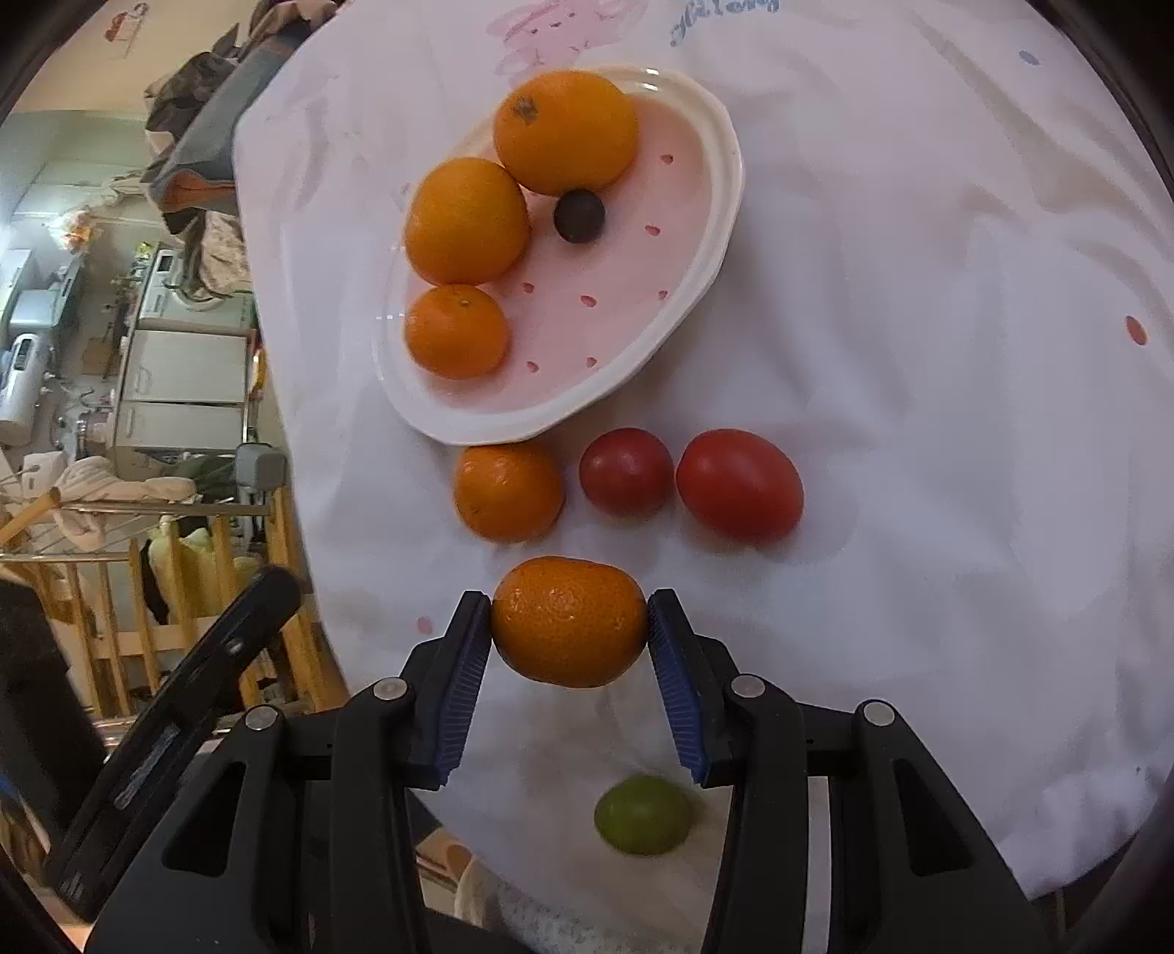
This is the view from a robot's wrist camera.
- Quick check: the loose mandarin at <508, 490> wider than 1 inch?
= Yep
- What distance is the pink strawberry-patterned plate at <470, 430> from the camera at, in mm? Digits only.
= 170
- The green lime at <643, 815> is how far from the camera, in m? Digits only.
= 0.115
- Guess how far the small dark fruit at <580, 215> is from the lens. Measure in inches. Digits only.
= 6.4
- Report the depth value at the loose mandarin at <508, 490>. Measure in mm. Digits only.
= 156
